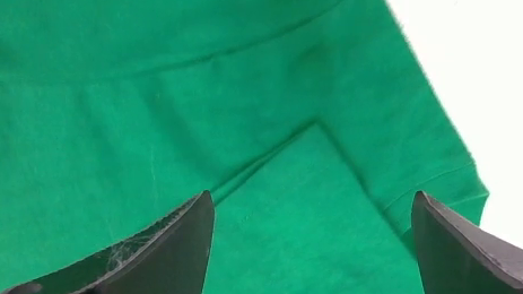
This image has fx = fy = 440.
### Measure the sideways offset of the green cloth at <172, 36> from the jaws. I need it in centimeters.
My estimate is 6 centimeters left.

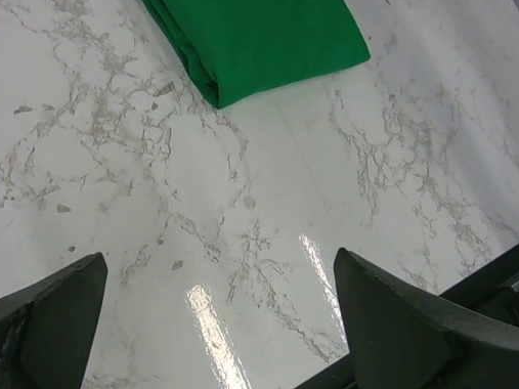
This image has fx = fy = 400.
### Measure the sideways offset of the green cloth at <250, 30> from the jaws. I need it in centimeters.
My estimate is 3 centimeters right.

